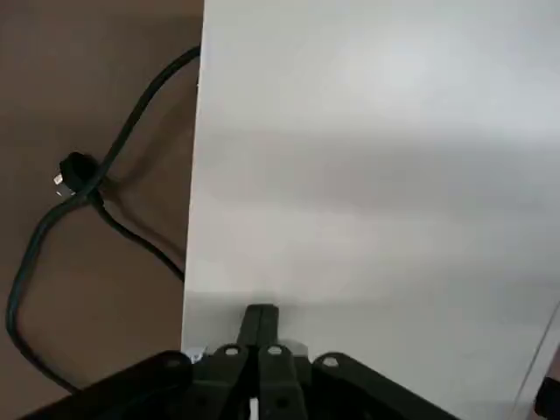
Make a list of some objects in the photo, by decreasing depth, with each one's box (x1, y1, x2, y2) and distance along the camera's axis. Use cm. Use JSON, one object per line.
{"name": "black power cable", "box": [91, 200, 184, 282], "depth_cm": 31.9}
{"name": "black plastic part", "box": [60, 152, 98, 192], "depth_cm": 30.9}
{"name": "black power cable", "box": [5, 46, 200, 393], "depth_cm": 30.8}

